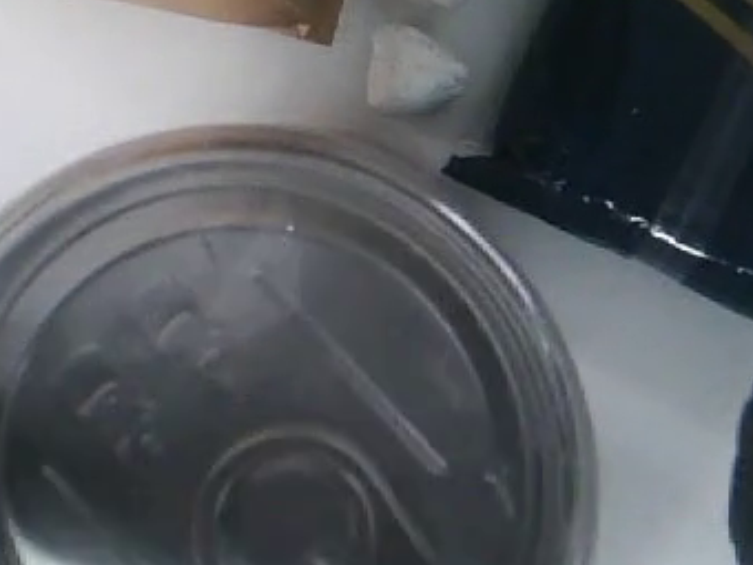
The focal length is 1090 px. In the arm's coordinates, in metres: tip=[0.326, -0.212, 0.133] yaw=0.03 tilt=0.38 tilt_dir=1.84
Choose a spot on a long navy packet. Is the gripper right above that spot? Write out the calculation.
Long navy packet: pixel (725, 129)
Spot straight below the gripper: (316, 458)
Error right in the image ≈ 0.068 m
Error up in the image ≈ 0.040 m
Image right, in the arm's axes = (cos(yaw), sin(yaw)) = (cos(0.03), sin(0.03)) = (1.000, 0.030)
Image up, in the arm's axes = (-sin(yaw), cos(yaw)) = (-0.030, 1.000)
Move = error right × image right + error up × image up = 0.068 × (1.000, 0.030) + 0.040 × (-0.030, 1.000) = (0.067, 0.042) m
Goal = tip + move = (0.326, -0.212) + (0.067, 0.042) = (0.393, -0.170) m
Length of the move = √(0.067² + 0.042²) = 0.079 m
Lined up (within 0.02 m)? 0.079 ≥ 0.02, so no
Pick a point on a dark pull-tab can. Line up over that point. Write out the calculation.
Dark pull-tab can: pixel (235, 461)
Spot straight below the gripper: (316, 458)
Error right in the image ≈ -0.009 m
Error up in the image ≈ 0.000 m
Image right, in the arm's axes = (cos(yaw), sin(yaw)) = (cos(0.03), sin(0.03)) = (1.000, 0.030)
Image up, in the arm's axes = (-sin(yaw), cos(yaw)) = (-0.030, 1.000)
Move = error right × image right + error up × image up = -0.009 × (1.000, 0.030) + 0.000 × (-0.030, 1.000) = (-0.009, 0.000) m
Goal = tip + move = (0.326, -0.212) + (-0.009, 0.000) = (0.317, -0.212) m
Length of the move = √((-0.009)² + 0.000²) = 0.009 m
Lined up already (within 0.02 m)? 0.009 < 0.02, so yes
